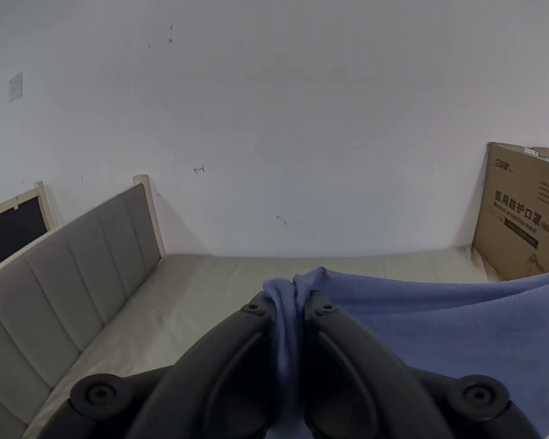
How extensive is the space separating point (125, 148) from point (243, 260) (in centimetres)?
73.4

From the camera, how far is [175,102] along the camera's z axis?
0.911 m

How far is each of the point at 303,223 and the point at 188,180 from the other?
519mm

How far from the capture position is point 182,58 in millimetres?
833

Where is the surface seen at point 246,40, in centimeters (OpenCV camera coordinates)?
(-11.1, -65.0, 78.4)

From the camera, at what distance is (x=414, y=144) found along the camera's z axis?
0.869 m

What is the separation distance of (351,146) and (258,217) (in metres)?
0.475

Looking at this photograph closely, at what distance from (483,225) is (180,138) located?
1389mm

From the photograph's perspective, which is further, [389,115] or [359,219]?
[359,219]

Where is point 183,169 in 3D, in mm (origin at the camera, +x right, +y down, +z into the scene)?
(-386, -203, 1026)

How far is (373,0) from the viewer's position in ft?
2.130

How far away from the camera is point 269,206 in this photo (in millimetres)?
1049

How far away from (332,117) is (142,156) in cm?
82.1

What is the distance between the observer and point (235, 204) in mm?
1064

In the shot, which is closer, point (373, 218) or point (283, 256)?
point (373, 218)

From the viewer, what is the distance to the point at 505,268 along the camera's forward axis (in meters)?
0.746

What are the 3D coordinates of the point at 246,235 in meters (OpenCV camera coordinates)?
(-0.120, 0.072, 1.117)

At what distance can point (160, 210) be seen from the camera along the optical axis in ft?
3.670

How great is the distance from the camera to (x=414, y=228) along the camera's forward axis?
101.3 centimetres

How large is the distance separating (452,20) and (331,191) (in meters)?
0.881

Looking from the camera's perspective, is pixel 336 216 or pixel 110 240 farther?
pixel 336 216
